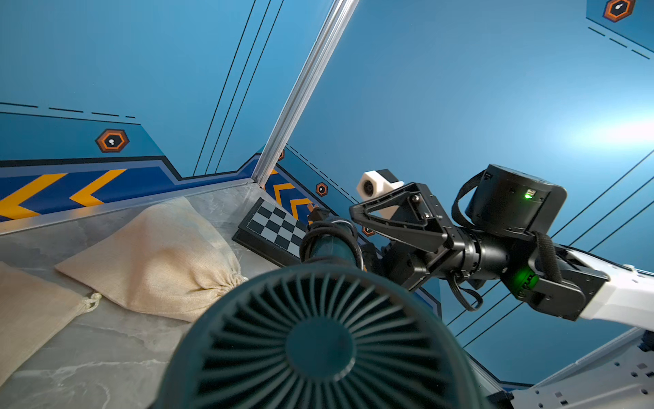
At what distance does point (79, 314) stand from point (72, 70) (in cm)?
29.2

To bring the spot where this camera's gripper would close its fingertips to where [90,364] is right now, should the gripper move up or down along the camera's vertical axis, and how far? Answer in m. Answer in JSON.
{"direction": "down", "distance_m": 0.123}

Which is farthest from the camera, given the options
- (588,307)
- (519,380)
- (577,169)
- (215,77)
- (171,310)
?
(519,380)

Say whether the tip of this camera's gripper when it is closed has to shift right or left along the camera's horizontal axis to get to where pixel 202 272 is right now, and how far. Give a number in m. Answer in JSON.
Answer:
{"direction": "left", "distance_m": 0.169}

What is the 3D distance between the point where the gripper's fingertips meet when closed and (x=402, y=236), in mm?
127

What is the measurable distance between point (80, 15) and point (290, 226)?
0.490 m

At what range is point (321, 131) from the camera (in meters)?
0.744

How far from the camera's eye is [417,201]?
8.70 inches

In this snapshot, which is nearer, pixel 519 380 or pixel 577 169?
pixel 577 169

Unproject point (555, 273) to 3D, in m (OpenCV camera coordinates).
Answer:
(0.232, 0.067, 0.226)

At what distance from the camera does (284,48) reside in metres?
0.585

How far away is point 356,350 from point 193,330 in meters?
0.043

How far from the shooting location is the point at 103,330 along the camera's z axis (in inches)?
11.30

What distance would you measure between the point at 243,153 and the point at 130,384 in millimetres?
564

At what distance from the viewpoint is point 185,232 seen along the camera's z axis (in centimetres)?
35.4

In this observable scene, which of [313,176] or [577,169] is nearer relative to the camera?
[577,169]

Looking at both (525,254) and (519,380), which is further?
(519,380)

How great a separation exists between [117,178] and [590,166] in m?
0.988

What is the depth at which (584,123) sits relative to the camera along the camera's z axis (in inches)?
19.68

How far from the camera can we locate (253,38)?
0.490 m

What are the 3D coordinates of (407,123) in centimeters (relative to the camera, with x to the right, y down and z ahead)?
(24.4, -20.3, 64.0)

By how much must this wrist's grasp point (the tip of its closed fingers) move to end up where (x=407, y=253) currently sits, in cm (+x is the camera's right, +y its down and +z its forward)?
(9.4, 0.3, 15.1)

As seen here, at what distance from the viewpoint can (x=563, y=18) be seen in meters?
0.484

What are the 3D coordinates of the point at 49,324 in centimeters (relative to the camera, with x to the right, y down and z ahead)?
(-30.3, 13.0, 25.6)

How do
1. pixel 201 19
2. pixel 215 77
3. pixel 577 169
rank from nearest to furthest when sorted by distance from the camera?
pixel 201 19 → pixel 215 77 → pixel 577 169

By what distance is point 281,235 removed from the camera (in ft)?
1.874

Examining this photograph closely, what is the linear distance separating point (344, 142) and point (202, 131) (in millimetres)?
397
